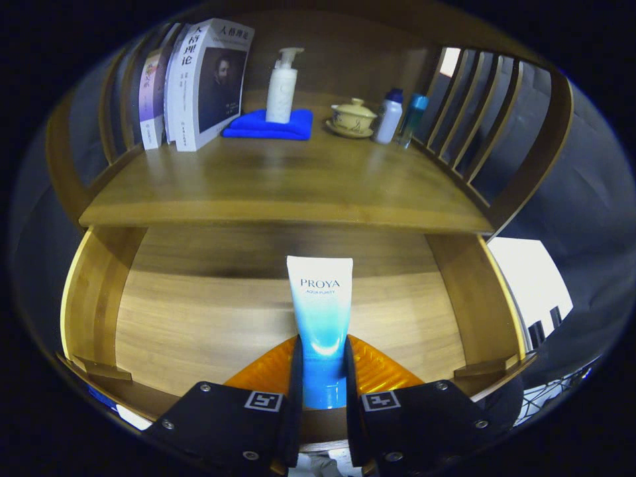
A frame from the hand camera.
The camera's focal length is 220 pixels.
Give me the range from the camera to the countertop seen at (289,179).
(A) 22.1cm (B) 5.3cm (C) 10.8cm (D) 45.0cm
A
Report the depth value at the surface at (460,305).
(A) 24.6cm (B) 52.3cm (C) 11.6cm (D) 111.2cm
A
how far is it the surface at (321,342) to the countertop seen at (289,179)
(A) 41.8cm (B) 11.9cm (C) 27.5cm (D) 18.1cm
D
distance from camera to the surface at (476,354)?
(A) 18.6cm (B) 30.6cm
A
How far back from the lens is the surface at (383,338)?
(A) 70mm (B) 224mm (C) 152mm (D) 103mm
B
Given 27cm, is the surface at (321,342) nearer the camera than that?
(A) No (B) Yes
B
